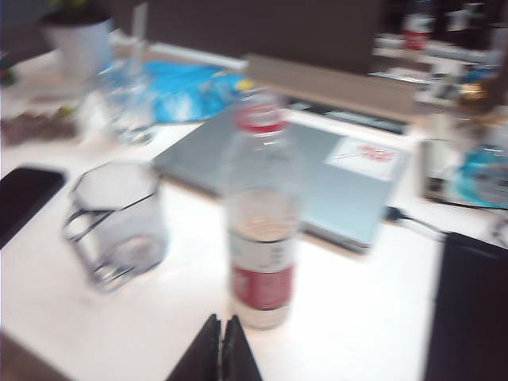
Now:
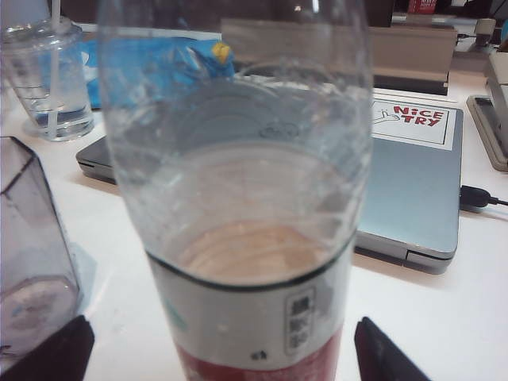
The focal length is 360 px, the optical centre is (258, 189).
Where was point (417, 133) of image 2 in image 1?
[370, 167]
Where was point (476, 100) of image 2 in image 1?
[422, 143]
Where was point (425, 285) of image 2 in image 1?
[351, 260]
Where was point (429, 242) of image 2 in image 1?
[356, 237]
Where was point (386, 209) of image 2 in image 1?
[337, 216]
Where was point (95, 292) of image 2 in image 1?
[168, 247]
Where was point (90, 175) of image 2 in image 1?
[155, 175]
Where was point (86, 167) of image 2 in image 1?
[157, 169]
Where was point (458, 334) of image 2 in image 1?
[361, 285]
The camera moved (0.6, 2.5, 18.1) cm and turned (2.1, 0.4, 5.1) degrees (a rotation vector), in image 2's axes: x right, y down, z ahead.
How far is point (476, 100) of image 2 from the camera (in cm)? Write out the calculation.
In image 1: (422, 143)
Lens distortion: small
Without the rotation = (422, 143) rotated by (-2.1, -0.4, -5.1) degrees = (414, 142)
Disparity in x = 414 - 476 = -62 px
Pixels from centre = 414 - 258 = 156 px
Depth = (focal length · move right - pixels from centre · move ahead) / disparity = (360 · 0.6 - 156 · 18.1) / (-62) = (216 - 2823.6) / (-62) = -2607.6 / (-62) = 42.1 cm
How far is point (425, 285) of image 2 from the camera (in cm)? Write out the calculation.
In image 1: (351, 260)
Lens distortion: small
Without the rotation = (351, 260) rotated by (-2.1, -0.4, -5.1) degrees = (356, 265)
Disparity in x = 356 - 425 = -69 px
Pixels from centre = 356 - 258 = 98 px
Depth = (focal length · move right - pixels from centre · move ahead) / disparity = (360 · 0.6 - 98 · 18.1) / (-69) = (216 - 1773.8) / (-69) = -1557.8 / (-69) = 22.6 cm
